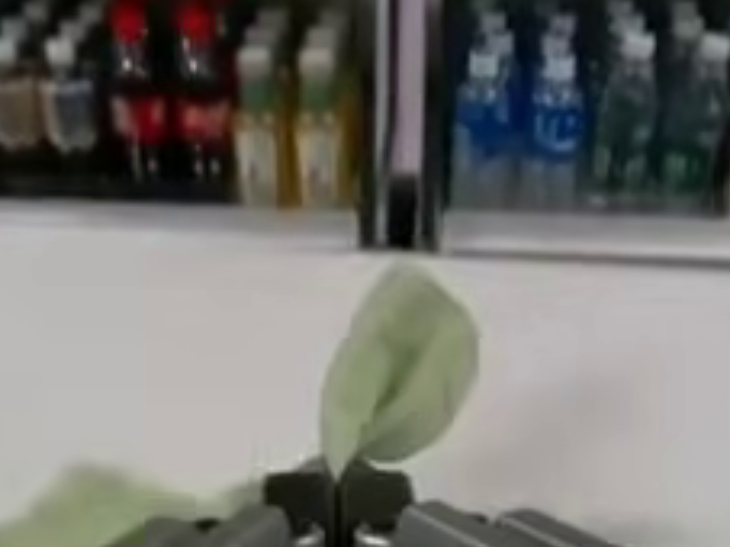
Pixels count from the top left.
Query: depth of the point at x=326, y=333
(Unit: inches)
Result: ~13.2 in
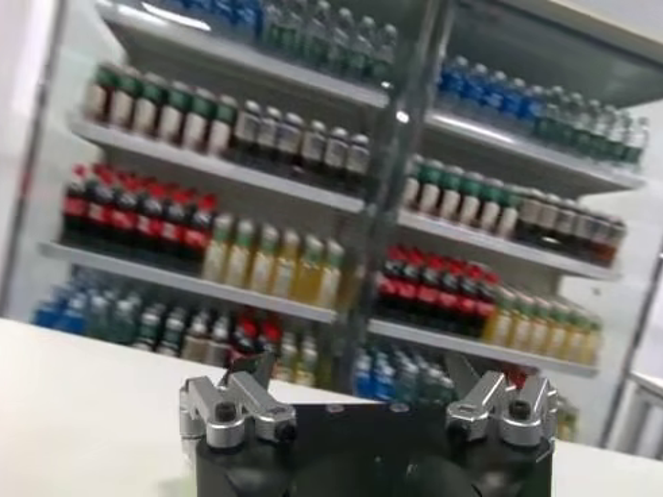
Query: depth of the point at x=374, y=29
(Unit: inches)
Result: ~56.8 in
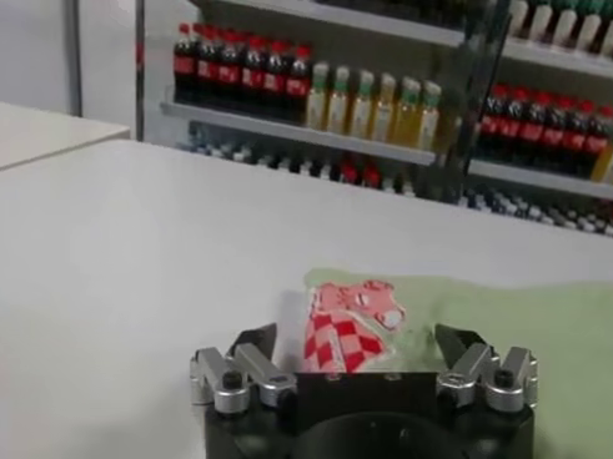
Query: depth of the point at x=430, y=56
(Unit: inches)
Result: ~58.7 in
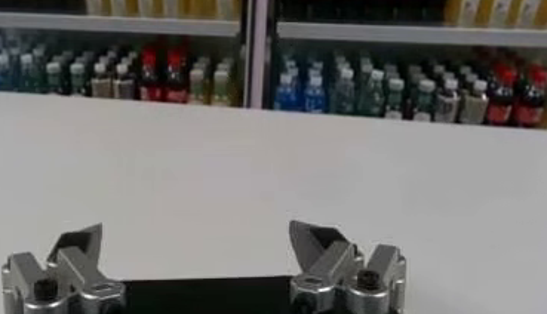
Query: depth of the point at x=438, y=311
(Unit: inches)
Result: ~12.6 in
